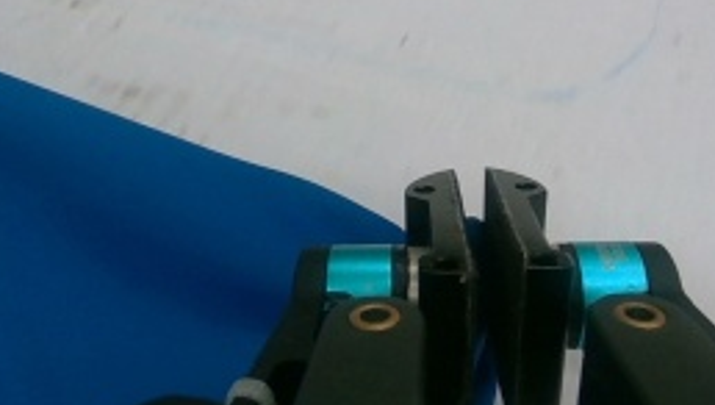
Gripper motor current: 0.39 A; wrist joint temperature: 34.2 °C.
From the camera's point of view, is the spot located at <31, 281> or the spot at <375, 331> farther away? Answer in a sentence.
Given the spot at <375, 331> and the spot located at <31, 281>, the farther one from the lens is the spot located at <31, 281>.
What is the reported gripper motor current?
It is 0.39 A.
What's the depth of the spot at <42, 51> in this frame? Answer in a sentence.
The picture puts the spot at <42, 51> at a depth of 257 mm.
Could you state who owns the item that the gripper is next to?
The owner cannot be determined from the photograph.
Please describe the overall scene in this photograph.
A black gripper with two jaws and turquoise metallic parts is seen at the lower edge of the view. A smooth blue material extends from the left towards the jaws. Beneath it is a whitish surface with faint marks and smudges.
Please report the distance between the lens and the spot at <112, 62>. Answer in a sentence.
Along the camera's viewing axis, the spot at <112, 62> is 242 mm out.
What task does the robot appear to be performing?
The gripper appears to be handling or reaching for a piece of blue fabric.
